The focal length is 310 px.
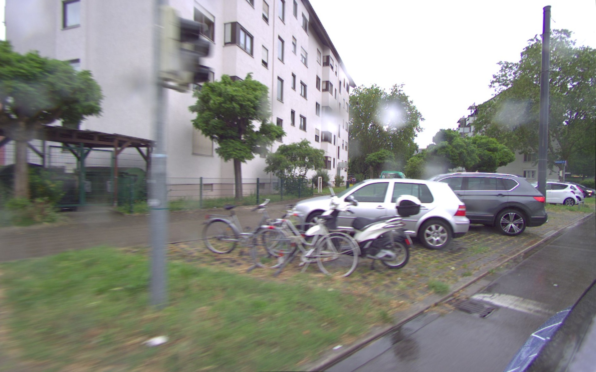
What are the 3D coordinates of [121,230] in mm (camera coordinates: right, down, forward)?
(-3845, 1029, 6870)

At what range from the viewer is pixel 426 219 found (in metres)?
6.74

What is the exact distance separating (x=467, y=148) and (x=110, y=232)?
2311cm

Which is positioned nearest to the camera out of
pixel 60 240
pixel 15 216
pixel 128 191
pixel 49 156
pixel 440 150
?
pixel 60 240

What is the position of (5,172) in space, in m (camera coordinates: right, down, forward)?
(-8.14, -0.26, 8.70)

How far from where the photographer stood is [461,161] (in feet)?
74.6

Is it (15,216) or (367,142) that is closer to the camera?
(15,216)

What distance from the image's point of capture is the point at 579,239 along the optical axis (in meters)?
8.04

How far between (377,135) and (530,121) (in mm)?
28562

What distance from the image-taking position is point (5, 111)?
7.63 meters

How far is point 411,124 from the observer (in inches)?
2245

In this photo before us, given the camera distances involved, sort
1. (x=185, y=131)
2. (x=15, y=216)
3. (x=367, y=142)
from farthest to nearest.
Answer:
1. (x=367, y=142)
2. (x=185, y=131)
3. (x=15, y=216)

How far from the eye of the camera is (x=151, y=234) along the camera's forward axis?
660 cm

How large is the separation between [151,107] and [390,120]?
5000 centimetres

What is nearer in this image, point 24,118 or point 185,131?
point 24,118

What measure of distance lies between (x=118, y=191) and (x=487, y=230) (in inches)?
460

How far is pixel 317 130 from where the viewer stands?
110ft

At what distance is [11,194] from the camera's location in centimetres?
838

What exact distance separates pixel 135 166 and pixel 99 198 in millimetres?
2115

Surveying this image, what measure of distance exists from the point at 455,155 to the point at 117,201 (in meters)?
21.9

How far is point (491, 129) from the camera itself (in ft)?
144

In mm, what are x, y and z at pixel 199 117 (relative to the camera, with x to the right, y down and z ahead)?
(-3698, -2479, 12095)

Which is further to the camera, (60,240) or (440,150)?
(440,150)
